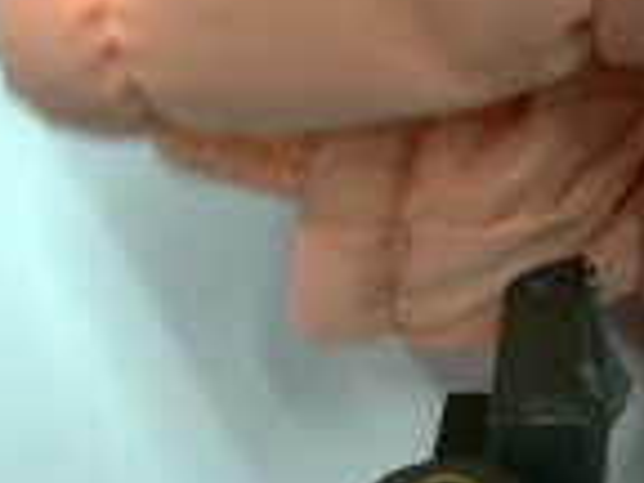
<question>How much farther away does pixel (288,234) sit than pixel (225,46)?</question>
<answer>Approximately 6.1 cm.</answer>
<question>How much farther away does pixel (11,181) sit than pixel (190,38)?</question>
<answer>Approximately 8.3 cm.</answer>
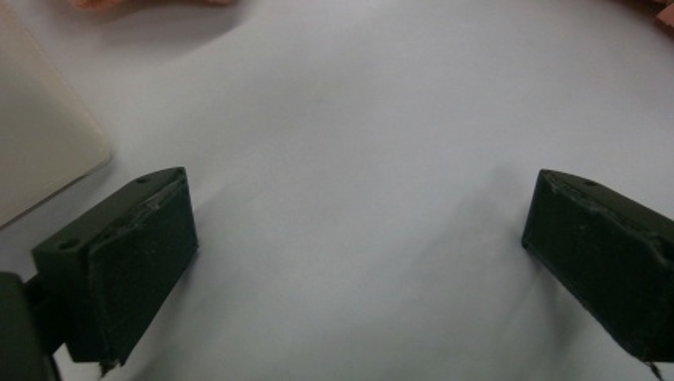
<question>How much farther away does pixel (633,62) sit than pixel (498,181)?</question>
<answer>Approximately 2.1 cm.</answer>
